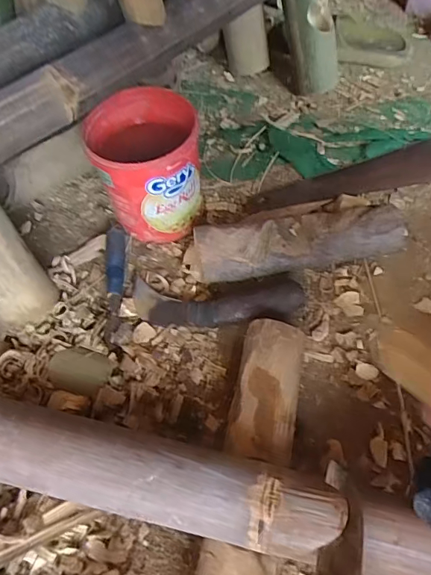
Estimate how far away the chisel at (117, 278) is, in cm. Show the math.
Edge pixels: (114, 226), (110, 344)
True size ≈ 15.8 cm
Size in pixels = √((114 − 110)² + (344 − 226)²) = 118 px
Focal length ≈ 450 px
Distance from the camera = focal length × true size ÷ size in pixels = 450 × 15.8 ÷ 118 = 60.3 cm
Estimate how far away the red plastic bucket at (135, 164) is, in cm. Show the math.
Edge pixels: (145, 86), (144, 242)
True size ≈ 21.3 cm
Size in pixels = √((145 − 144)² + (242 − 86)²) = 156 px
Distance from the camera = focal length × true size ÷ size in pixels = 450 × 21.3 ÷ 156 = 61.4 cm
